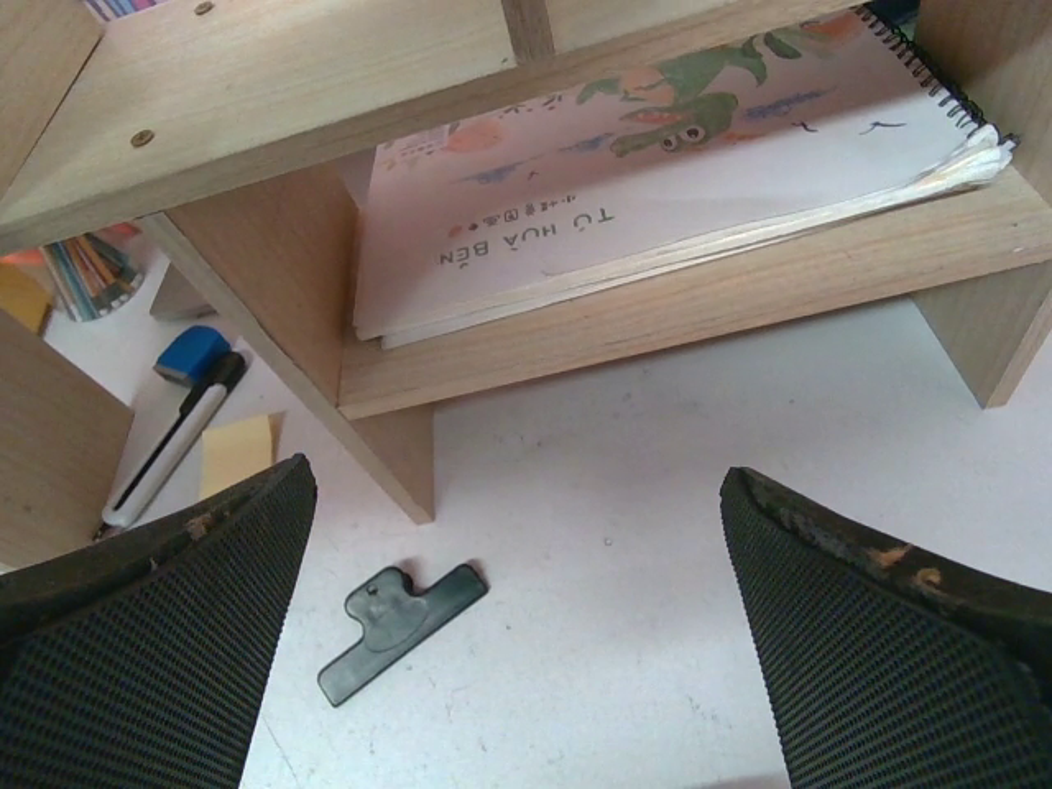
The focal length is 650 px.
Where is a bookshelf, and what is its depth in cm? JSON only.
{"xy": [253, 94], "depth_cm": 21.0}
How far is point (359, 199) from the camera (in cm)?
40.4
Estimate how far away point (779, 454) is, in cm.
36.2
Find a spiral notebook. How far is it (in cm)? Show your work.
Pixel: (699, 156)
Edges: (360, 254), (951, 86)
Apparent span = √((951 − 360)² + (254 − 86)²) = 614 px
Actual span ≈ 28.2 cm
Distance from the camera = focal length × actual span / apparent span = 650 × 28.2 / 614 = 29.9 cm
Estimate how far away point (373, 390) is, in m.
0.297
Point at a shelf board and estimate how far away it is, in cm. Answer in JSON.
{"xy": [995, 229], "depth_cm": 25.9}
